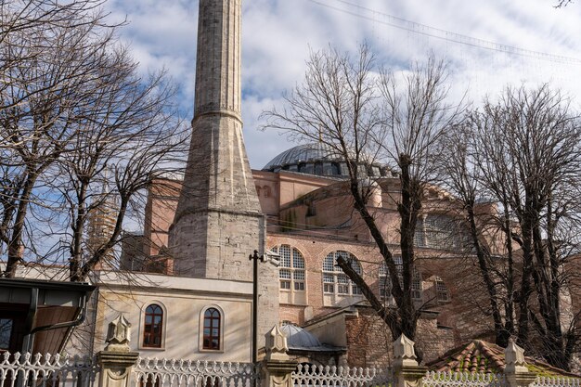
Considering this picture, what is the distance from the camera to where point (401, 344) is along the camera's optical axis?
28.9 feet

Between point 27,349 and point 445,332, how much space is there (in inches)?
799

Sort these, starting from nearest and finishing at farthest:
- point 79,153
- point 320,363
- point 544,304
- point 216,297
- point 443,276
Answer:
point 79,153
point 544,304
point 216,297
point 320,363
point 443,276

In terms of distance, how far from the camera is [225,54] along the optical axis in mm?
24391

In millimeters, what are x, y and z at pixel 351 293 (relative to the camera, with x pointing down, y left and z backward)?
(4921, -2984, -31828)

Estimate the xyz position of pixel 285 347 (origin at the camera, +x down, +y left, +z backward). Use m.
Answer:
(1.94, 0.06, -8.16)

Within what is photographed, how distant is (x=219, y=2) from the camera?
25.0 meters

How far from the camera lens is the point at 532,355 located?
1555 centimetres

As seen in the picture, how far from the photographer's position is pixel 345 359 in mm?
23078

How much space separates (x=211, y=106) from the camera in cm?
2405

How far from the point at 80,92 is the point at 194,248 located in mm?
13405

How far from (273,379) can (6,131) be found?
4.44 metres

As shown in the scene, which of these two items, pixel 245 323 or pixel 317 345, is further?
pixel 317 345

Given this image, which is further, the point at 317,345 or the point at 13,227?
the point at 317,345

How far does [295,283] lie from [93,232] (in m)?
17.9

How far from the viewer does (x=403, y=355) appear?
28.7ft

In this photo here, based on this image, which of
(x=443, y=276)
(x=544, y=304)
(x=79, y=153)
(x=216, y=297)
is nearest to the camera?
(x=79, y=153)

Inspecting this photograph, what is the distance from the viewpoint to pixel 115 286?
696 inches

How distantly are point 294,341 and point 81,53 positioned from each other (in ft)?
53.5

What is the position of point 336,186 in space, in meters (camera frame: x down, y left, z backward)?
(-0.42, -2.61, -36.84)

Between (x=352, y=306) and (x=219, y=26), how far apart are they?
11.7 metres

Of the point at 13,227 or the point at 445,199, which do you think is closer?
the point at 13,227

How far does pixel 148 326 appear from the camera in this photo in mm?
18328
